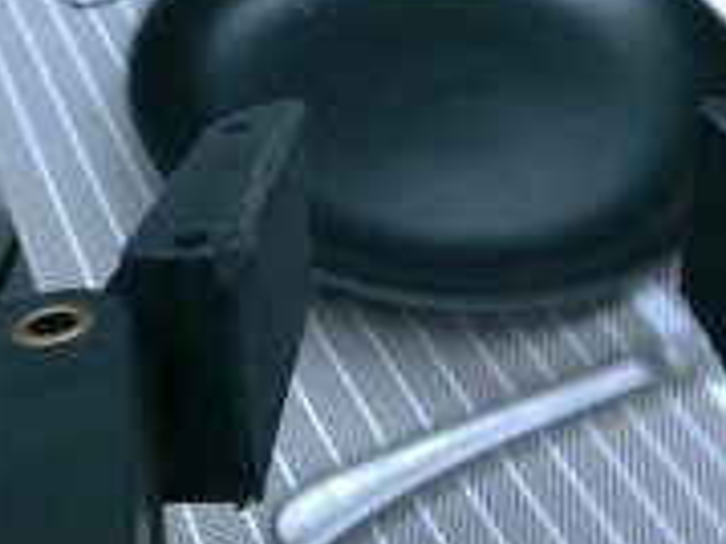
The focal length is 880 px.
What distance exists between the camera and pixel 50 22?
34.4 cm

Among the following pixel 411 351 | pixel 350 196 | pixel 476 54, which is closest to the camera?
pixel 411 351

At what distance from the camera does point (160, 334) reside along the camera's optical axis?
81mm

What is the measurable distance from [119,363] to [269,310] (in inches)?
0.88

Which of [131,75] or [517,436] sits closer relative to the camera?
[517,436]

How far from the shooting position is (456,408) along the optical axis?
241 mm

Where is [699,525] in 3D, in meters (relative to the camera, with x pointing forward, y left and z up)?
(0.220, -0.086, -0.064)

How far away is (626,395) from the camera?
24.3cm

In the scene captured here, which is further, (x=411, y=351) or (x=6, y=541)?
(x=411, y=351)

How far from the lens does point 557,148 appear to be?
29.5 centimetres

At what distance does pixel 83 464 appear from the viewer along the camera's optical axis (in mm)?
61

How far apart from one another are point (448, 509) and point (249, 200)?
154 millimetres

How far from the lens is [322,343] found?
0.254 m

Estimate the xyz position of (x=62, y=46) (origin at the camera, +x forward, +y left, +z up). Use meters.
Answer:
(0.336, 0.111, 0.085)

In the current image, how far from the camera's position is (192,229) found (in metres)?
0.082

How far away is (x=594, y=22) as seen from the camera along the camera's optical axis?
0.332 metres

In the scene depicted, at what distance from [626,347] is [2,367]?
0.692 ft

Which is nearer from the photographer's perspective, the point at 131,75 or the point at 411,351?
the point at 411,351

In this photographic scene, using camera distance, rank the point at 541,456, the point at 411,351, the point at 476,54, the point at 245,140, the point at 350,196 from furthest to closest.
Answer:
the point at 476,54 > the point at 350,196 > the point at 411,351 > the point at 541,456 > the point at 245,140

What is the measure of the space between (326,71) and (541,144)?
0.083 m

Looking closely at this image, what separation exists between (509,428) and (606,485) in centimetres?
2.9

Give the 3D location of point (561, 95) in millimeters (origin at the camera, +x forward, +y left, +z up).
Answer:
(312, -73, 64)

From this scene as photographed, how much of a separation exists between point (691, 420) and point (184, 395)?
0.626 ft
